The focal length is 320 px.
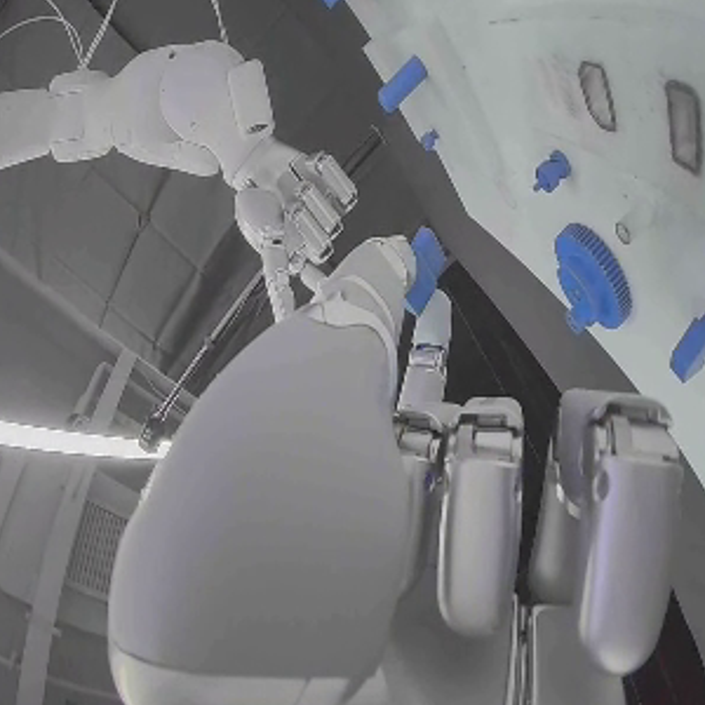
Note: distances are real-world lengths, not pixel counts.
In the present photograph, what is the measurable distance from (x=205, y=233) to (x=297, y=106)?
45.2 centimetres

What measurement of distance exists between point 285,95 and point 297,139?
0.391 feet

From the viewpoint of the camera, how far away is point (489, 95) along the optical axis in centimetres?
16.3

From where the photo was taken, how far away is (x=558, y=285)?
0.808 feet

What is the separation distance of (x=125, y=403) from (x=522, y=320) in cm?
301.3

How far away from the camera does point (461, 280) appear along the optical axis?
102.9 centimetres

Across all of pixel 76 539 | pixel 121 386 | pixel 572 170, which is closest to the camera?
pixel 572 170

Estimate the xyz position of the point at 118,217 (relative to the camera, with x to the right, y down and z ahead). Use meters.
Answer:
(-0.804, -0.384, 0.886)

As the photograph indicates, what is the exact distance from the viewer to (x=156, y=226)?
0.935 meters

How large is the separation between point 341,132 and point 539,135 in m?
0.900

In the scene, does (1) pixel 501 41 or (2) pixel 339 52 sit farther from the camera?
(2) pixel 339 52

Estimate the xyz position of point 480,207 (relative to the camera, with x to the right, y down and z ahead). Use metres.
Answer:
(0.146, -0.133, 0.332)

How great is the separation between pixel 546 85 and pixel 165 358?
1423mm

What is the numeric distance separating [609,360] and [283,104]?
3.223 feet

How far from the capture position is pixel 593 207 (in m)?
0.138

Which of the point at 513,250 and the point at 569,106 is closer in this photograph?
the point at 569,106

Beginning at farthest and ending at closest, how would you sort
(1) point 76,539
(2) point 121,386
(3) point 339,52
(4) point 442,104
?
(2) point 121,386 → (1) point 76,539 → (3) point 339,52 → (4) point 442,104

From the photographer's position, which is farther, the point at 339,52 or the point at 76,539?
the point at 76,539

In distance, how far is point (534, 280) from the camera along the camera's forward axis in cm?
31.4

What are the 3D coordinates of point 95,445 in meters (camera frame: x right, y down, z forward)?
(-1.250, 0.350, 1.209)

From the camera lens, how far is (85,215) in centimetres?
85.2

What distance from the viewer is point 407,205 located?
99.2 centimetres

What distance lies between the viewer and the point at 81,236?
2.900ft
